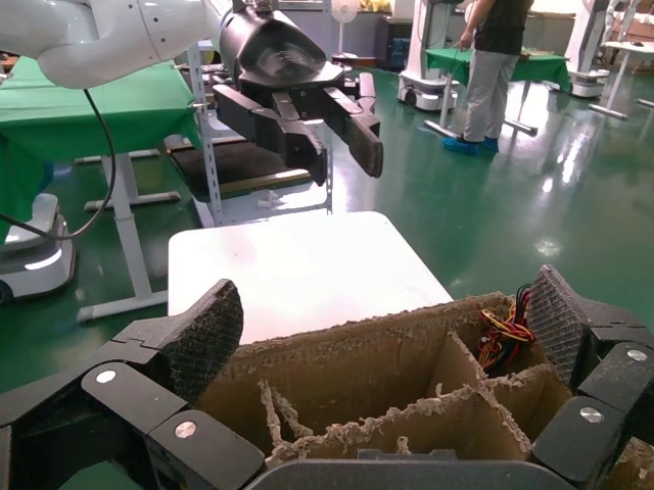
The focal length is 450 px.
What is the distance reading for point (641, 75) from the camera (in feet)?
21.25

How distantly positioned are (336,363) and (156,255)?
6.110 ft

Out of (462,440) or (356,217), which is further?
(356,217)

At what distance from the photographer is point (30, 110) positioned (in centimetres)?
135.7

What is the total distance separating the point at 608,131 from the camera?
4.13 metres

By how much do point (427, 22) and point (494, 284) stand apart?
328.3 centimetres

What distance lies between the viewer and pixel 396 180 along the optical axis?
3.11m

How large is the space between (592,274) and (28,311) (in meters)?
2.57

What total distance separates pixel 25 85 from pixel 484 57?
111.54 inches

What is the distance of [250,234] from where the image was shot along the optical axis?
1.18 meters

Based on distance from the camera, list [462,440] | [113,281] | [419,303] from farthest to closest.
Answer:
1. [113,281]
2. [419,303]
3. [462,440]

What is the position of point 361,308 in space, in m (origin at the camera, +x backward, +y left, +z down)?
(-0.945, -0.074, 0.136)

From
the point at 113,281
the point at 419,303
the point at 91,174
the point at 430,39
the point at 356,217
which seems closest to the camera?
the point at 419,303

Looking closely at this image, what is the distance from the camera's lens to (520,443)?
0.40 m

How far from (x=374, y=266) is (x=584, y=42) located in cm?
569.8

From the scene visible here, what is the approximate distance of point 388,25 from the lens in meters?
5.86

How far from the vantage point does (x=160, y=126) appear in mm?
1422

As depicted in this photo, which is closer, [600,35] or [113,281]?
[113,281]

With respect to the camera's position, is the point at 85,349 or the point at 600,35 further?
the point at 600,35

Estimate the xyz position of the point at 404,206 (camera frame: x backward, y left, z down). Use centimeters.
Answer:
(-277.1, -48.6, -23.9)

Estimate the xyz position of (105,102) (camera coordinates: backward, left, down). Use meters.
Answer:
(-1.445, 0.694, -0.449)

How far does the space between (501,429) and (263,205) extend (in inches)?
59.10

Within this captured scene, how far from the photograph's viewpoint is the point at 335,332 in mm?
490
